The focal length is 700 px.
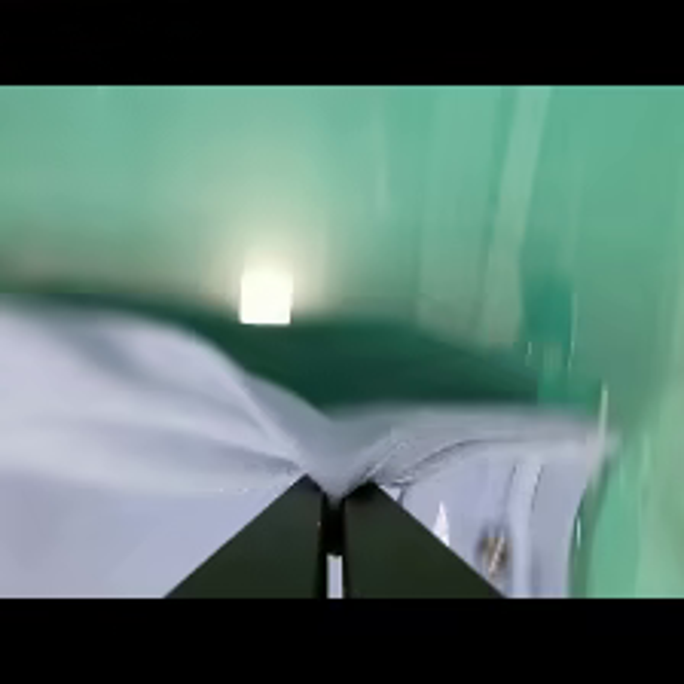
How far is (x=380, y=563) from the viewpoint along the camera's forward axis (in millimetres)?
118

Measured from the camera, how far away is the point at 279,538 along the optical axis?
0.404 feet

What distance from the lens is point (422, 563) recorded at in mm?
115

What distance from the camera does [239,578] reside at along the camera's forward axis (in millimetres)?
108

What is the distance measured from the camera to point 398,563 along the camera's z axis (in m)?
0.115

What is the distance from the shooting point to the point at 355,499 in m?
0.145

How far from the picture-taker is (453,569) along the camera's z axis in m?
0.113

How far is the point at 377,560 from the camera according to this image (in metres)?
0.119
